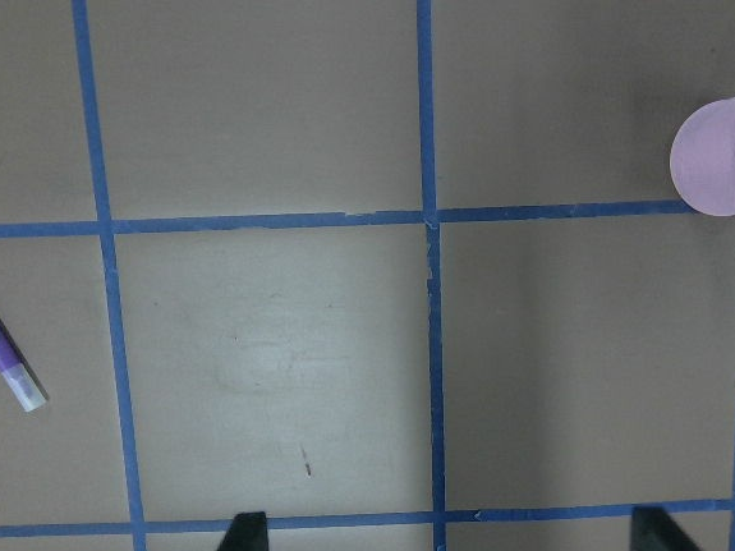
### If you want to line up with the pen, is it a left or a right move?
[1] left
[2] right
[1] left

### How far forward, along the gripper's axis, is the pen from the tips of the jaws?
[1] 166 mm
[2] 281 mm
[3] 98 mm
[2] 281 mm

